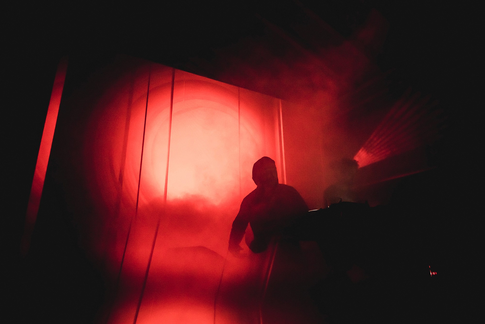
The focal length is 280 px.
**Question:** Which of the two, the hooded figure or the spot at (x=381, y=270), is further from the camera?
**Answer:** hooded figure

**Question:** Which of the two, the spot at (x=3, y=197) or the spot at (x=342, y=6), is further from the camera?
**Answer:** spot at (x=342, y=6)

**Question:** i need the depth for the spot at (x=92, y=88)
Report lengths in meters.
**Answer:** 2.26

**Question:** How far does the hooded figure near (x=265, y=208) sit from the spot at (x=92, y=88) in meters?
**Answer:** 1.71

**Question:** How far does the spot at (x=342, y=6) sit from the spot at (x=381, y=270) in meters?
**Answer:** 2.03

